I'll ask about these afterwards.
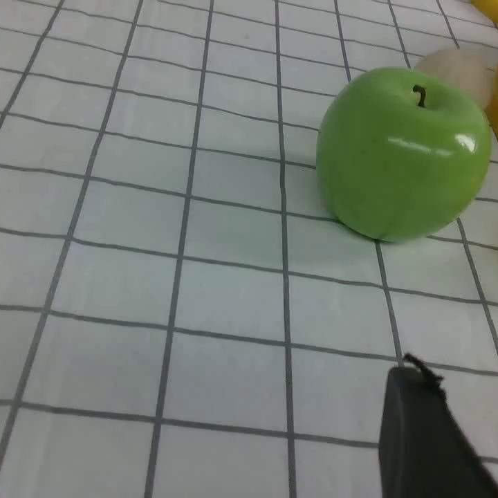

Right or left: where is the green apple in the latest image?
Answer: right
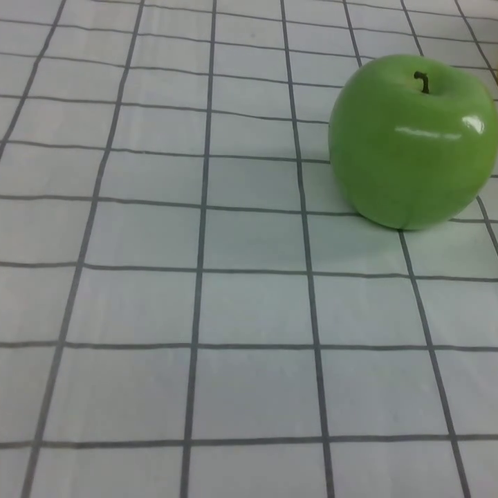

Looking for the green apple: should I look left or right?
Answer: right
